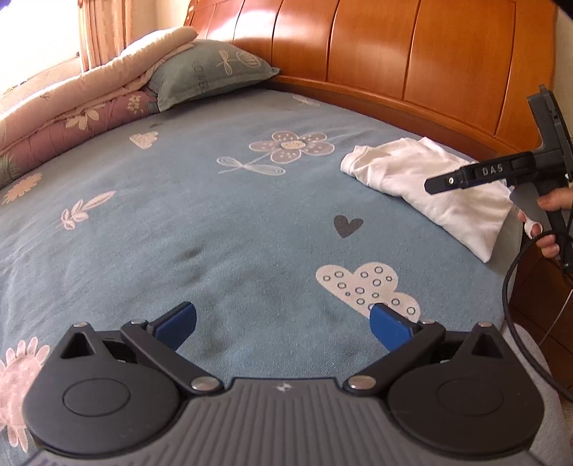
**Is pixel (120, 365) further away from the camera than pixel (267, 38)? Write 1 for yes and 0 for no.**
0

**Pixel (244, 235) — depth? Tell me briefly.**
It's roughly 12.5in from the lens.

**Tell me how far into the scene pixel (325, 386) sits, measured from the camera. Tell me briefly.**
Looks like 2.4in.

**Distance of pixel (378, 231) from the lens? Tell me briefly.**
It's about 12.7in away.

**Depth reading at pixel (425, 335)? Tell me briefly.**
Close to 3.1in.

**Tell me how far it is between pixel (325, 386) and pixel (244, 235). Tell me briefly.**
Estimated: 10.5in.

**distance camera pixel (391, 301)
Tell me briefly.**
Approximately 9.8in.

